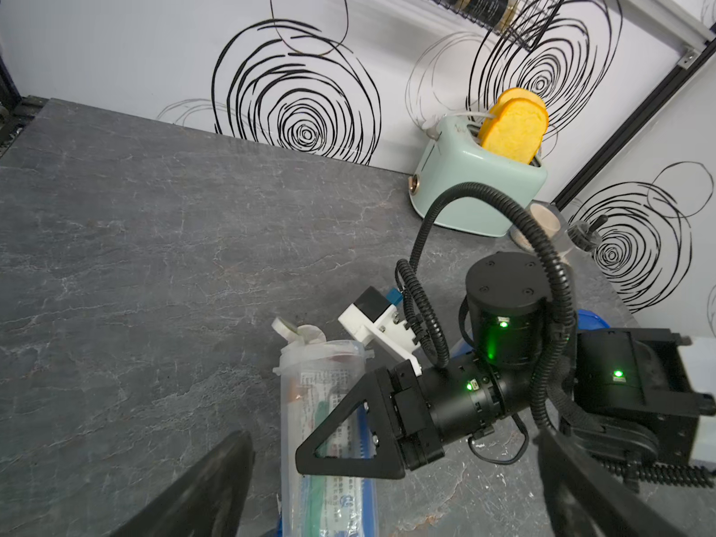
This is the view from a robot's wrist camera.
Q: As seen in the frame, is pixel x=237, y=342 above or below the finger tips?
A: above
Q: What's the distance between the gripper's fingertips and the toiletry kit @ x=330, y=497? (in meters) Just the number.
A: 0.156
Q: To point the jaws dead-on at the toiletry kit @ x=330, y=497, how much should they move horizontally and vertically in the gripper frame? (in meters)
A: left: 0.043, then down: 0.138
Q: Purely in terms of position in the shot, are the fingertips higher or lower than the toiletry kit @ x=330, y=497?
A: higher
